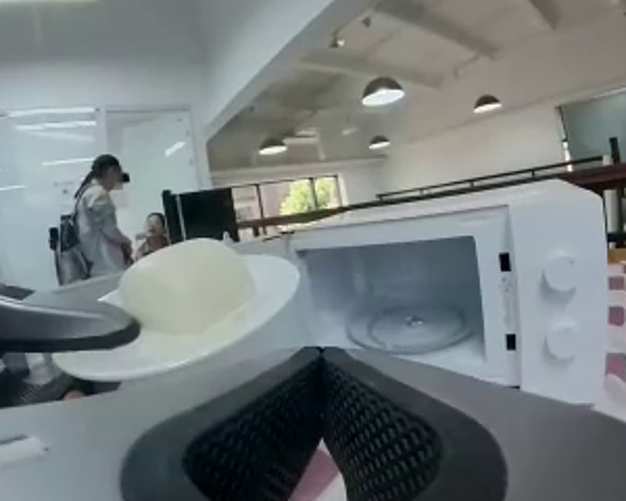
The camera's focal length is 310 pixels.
Locate a plate and estimate the distance from the camera (inches). Answer 'unknown' if you can't see it.
Answer: <157, 351>, 6 inches
What's the camera's distance to the spot at pixel <487, 259>? [inches] A rough figure will do.
Answer: 14 inches.
From the camera's point of view, is the spot at pixel <195, 74> or the spot at pixel <468, 136> farther away?
Answer: The spot at pixel <468, 136>.
